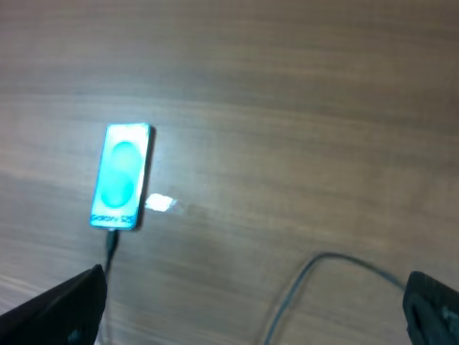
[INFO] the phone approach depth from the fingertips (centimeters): 29.6
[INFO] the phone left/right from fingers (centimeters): left 18.2
